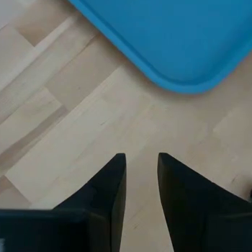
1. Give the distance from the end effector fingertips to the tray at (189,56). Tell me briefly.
Distance is 23.5 cm.
